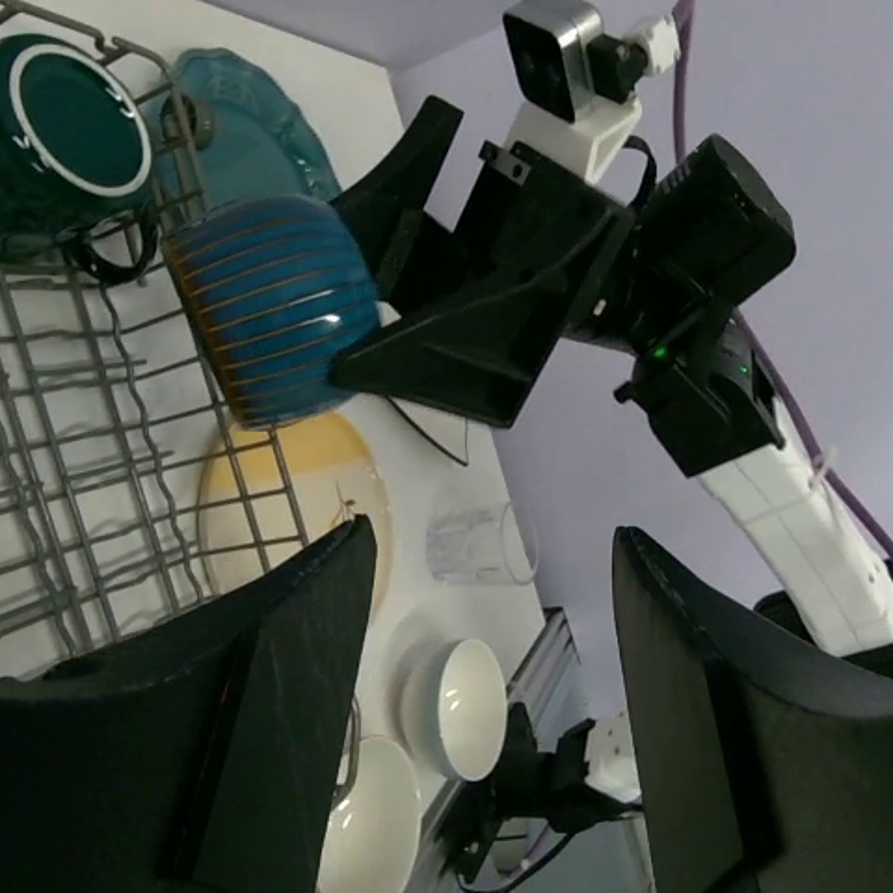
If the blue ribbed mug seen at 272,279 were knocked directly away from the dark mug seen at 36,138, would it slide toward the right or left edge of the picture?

right

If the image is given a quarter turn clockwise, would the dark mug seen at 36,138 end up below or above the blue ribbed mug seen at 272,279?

above

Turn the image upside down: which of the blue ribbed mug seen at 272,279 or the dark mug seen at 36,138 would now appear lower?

the dark mug

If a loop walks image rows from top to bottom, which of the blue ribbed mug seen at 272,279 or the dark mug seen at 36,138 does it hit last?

the blue ribbed mug

